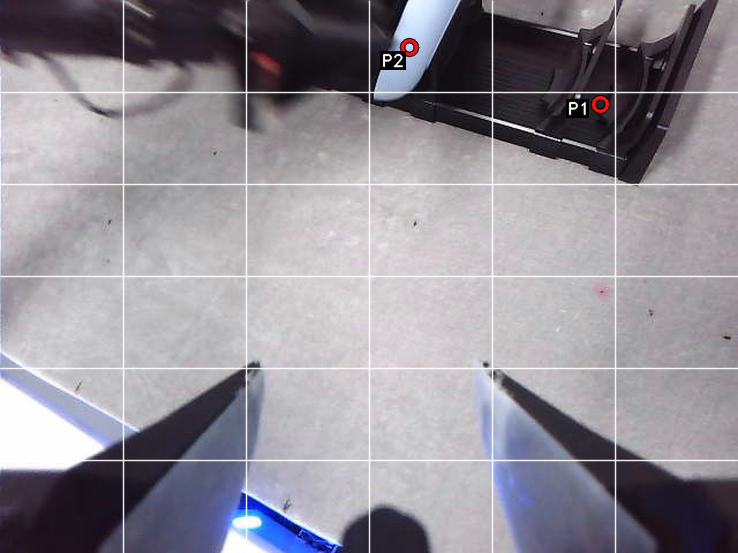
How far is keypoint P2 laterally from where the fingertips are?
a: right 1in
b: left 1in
a
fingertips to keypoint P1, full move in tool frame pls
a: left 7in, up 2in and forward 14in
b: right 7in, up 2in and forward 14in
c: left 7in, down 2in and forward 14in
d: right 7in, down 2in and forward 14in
b
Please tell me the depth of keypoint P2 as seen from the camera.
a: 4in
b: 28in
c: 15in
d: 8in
c
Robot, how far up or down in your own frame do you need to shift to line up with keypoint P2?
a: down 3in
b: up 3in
b
